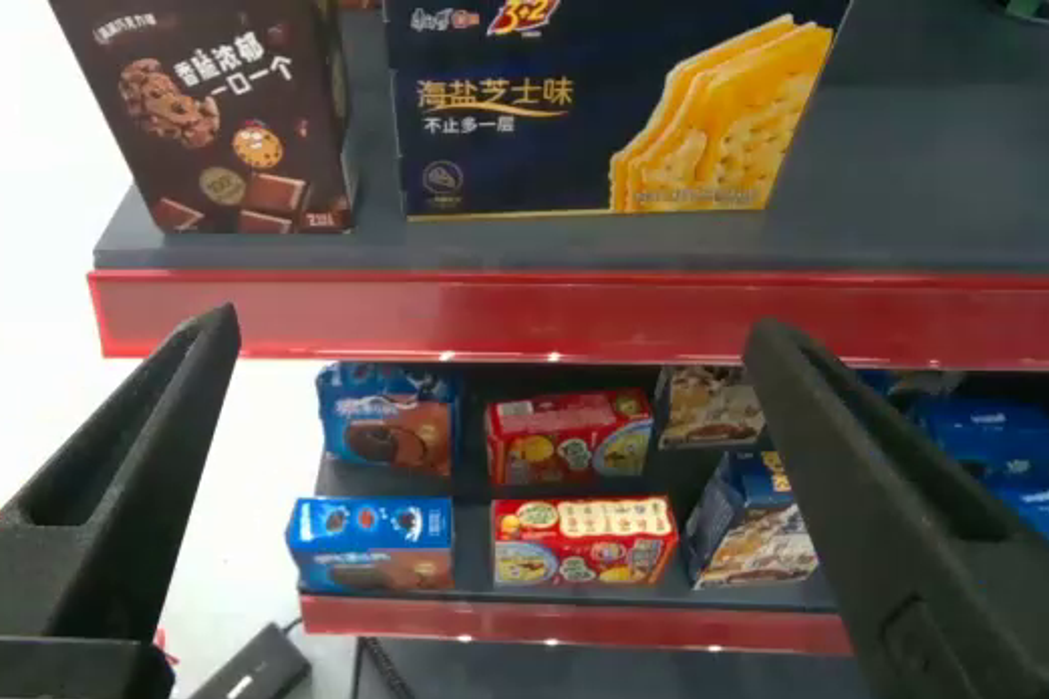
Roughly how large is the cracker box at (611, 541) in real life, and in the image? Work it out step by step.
True span ≈ 14.4 cm
Opposite edges: (494, 541), (675, 541)
Apparent span = 675 - 494 = 181 px
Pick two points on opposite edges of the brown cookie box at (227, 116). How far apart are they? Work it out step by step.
True span ≈ 9.2 cm
Opposite edges: (105, 116), (347, 116)
Apparent span = 347 - 105 = 242 px
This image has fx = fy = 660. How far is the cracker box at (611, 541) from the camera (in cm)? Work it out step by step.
Distance = focal length · true span / apparent span = 660 · 14.4 / 181 = 52.5 cm
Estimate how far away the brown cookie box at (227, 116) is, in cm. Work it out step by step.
Distance = focal length · true span / apparent span = 660 · 9.2 / 242 = 25.1 cm
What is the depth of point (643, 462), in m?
0.617
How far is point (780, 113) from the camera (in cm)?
25.2
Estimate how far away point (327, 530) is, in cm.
54.3
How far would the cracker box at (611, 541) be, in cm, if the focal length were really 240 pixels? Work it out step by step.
Distance = focal length · true span / apparent span = 240 · 14.4 / 181 = 19.1 cm
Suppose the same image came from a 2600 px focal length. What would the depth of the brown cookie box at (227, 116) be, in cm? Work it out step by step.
Distance = focal length · true span / apparent span = 2600 · 9.2 / 242 = 98.8 cm
